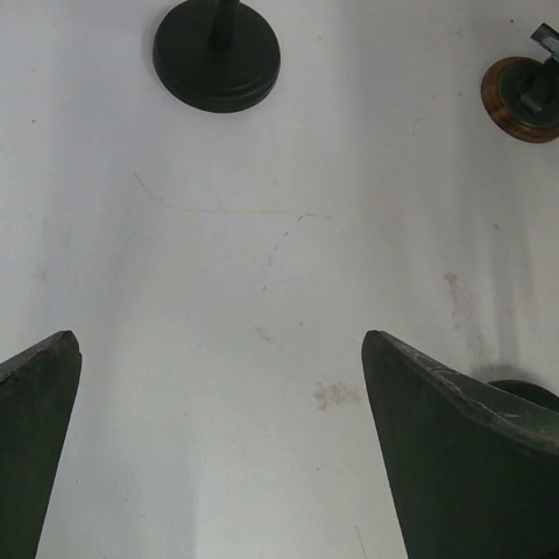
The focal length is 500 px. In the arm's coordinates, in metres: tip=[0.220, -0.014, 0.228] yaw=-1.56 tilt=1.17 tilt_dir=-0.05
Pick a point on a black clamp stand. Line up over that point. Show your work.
Black clamp stand: pixel (214, 55)
Where the gripper would land: (179, 392)
Offset right in the picture ≈ 0.024 m
Offset up in the picture ≈ 0.284 m
Picture right, in the arm's axes = (cos(yaw), sin(yaw)) = (cos(-1.56), sin(-1.56)) = (0.011, -1.000)
Picture up, in the arm's axes = (-sin(yaw), cos(yaw)) = (1.000, 0.011)
Move = offset right * picture right + offset up * picture up = 0.024 * (0.011, -1.000) + 0.284 * (1.000, 0.011) = (0.284, -0.021) m
New position = tip + move = (0.220, -0.014) + (0.284, -0.021) = (0.504, -0.035) m
Distance to move = sqrt(0.284^2 + (-0.021)^2) = 0.285 m
Lined up already (within 0.02 m)? 0.285 >= 0.02, so no
